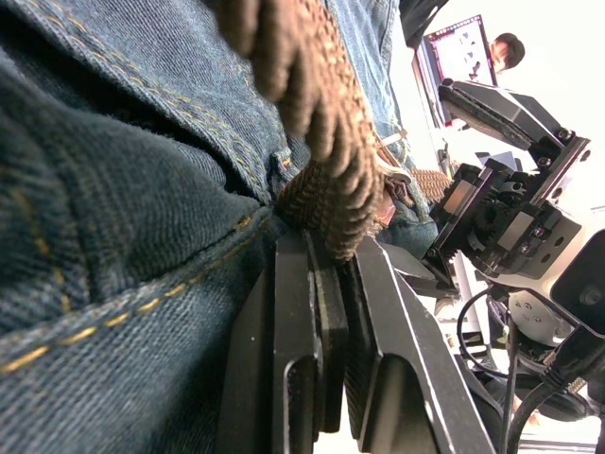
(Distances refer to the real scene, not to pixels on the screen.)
the spot at pixel 191,82–the spot at pixel 311,323 distance: 8 centimetres
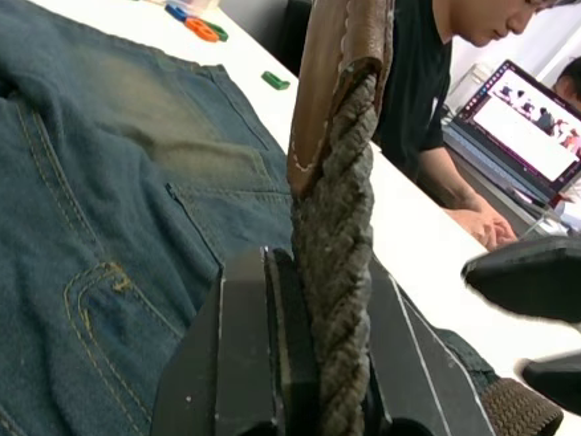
the spot at pixel 210,65–the spot at pixel 171,298 distance: 37 centimetres
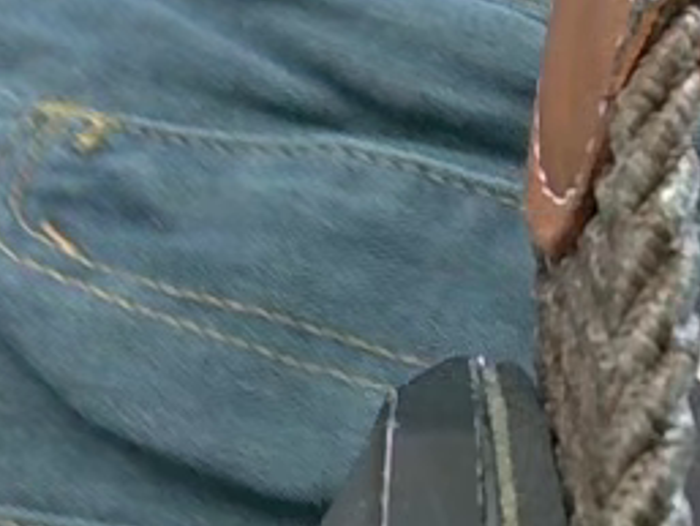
the spot at pixel 434,317–the spot at pixel 371,66 distance: 6 centimetres
